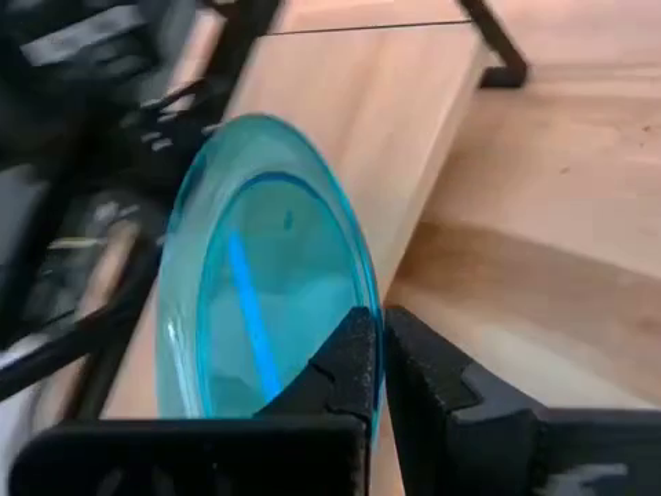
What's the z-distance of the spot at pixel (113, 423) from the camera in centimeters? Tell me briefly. Roughly 3.6 cm.
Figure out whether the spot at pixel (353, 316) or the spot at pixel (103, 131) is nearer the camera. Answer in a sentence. That's the spot at pixel (353, 316).
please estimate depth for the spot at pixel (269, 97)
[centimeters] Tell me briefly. 29.7 cm from the camera.
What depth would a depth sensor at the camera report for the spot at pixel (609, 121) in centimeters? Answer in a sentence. The spot at pixel (609, 121) sits about 19.2 cm away.
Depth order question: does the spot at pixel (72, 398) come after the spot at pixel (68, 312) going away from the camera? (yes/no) No
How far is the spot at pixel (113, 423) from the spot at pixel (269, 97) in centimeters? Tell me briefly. About 28.6 cm.
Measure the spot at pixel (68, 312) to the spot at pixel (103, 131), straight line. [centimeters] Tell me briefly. Close to 32.8 cm.
